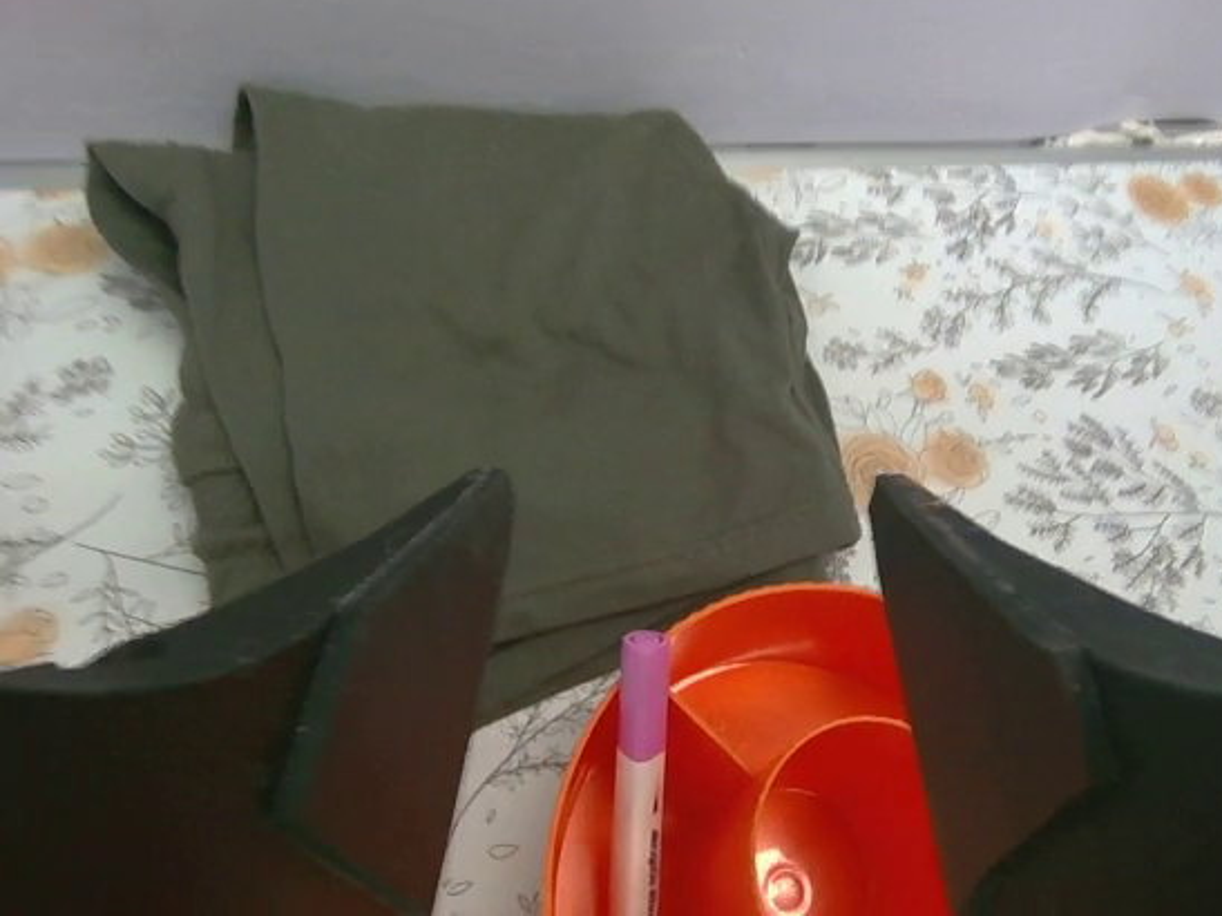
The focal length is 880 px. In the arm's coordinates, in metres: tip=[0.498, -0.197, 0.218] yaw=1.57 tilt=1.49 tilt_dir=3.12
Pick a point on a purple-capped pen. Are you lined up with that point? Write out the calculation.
Purple-capped pen: pixel (642, 693)
Where the gripper would land if lowered vertically: (565, 746)
Gap right in the image: about 0.010 m
Gap up in the image: about -0.007 m, ignoring height (the point only appears above the landing spot because of the viewpoint)
Image right, in the arm's axes = (cos(yaw), sin(yaw)) = (cos(1.57), sin(1.57)) = (0.001, 1.000)
Image up, in the arm's axes = (-sin(yaw), cos(yaw)) = (-1.000, 0.001)
Move = gap right * image right + gap up * image up = 0.010 * (0.001, 1.000) + (-0.007) * (-1.000, 0.001) = (0.007, 0.010) m
Target = tip + move = (0.498, -0.197) + (0.007, 0.010) = (0.505, -0.187) m
Distance to move = sqrt(0.007^2 + 0.010^2) = 0.012 m
Lined up (within 0.02 m)? 0.012 < 0.02, so yes
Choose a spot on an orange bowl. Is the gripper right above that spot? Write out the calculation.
Orange bowl: pixel (796, 809)
Where the gripper would land if lowered vertically: (565, 746)
Gap right in the image: about 0.066 m
Gap up in the image: about -0.024 m
Image right, in the arm's axes = (cos(yaw), sin(yaw)) = (cos(1.57), sin(1.57)) = (0.001, 1.000)
Image up, in the arm's axes = (-sin(yaw), cos(yaw)) = (-1.000, 0.001)
Move = gap right * image right + gap up * image up = 0.066 * (0.001, 1.000) + (-0.024) * (-1.000, 0.001) = (0.024, 0.066) m
Target = tip + move = (0.498, -0.197) + (0.024, 0.066) = (0.522, -0.131) m
Distance to move = sqrt(0.024^2 + 0.066^2) = 0.070 m
Lined up (within 0.02 m)? 0.070 >= 0.02, so no
